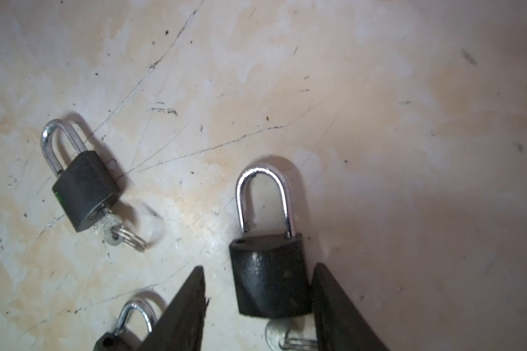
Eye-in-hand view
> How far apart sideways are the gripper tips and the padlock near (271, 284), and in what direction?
Right by 0.007 meters
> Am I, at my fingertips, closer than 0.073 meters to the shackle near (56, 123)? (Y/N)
N
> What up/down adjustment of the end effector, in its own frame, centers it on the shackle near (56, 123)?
Up by 0.040 meters
